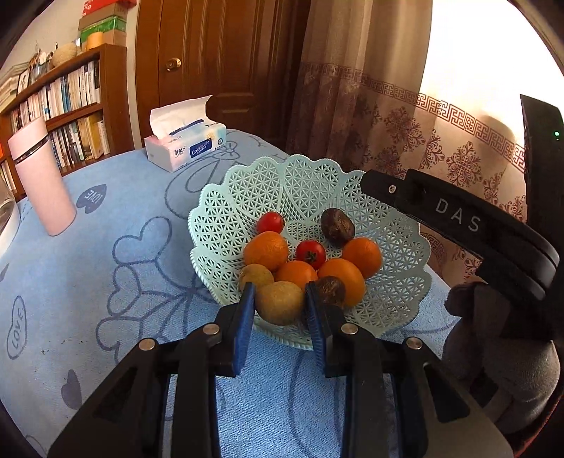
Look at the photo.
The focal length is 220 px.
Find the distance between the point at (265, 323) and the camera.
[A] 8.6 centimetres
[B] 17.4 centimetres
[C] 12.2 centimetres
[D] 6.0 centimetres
[C]
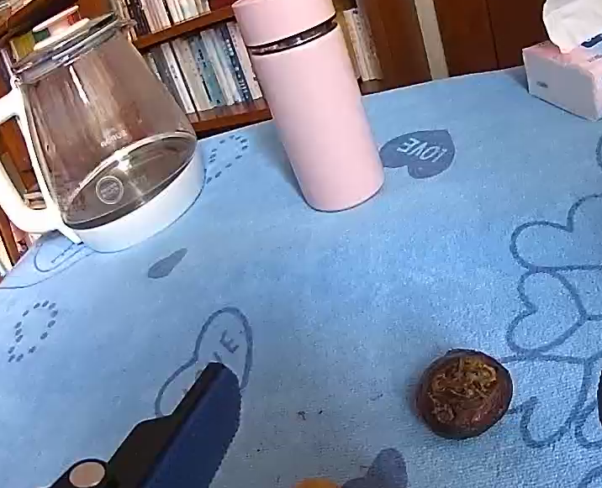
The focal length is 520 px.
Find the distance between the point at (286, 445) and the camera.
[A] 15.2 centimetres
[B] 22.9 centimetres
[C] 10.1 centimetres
[B]
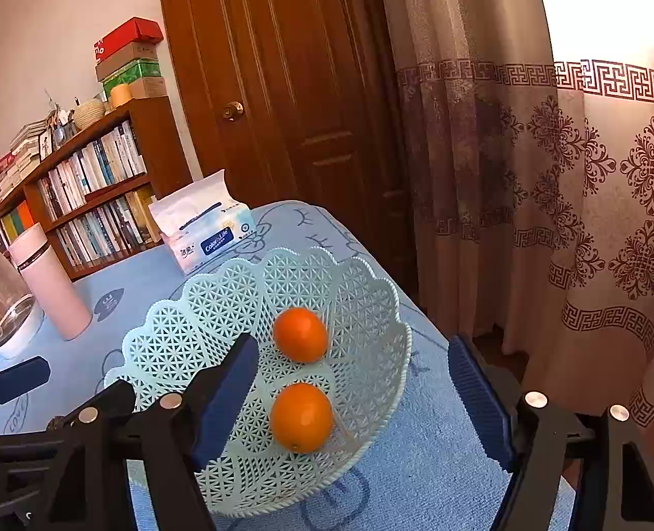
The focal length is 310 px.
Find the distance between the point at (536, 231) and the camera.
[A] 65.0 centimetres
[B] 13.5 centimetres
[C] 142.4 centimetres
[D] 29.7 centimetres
[A]
